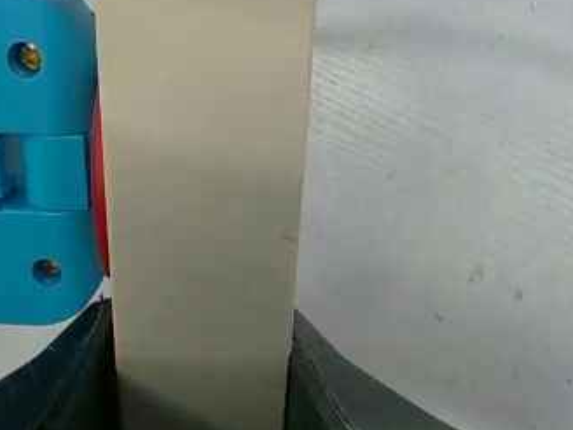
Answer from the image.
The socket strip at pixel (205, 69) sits 3.5 inches from the camera.
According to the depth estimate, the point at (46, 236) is 4.7 inches from the camera.
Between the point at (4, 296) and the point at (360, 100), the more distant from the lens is the point at (360, 100).
